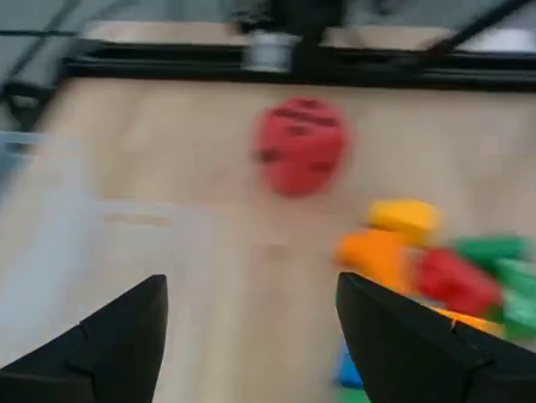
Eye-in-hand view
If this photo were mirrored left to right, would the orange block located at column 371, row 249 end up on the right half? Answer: no
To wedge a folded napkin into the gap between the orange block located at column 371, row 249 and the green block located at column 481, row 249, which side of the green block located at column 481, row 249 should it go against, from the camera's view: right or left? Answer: left
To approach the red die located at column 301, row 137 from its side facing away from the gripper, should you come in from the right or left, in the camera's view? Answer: right
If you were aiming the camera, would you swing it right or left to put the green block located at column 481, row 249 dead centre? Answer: right
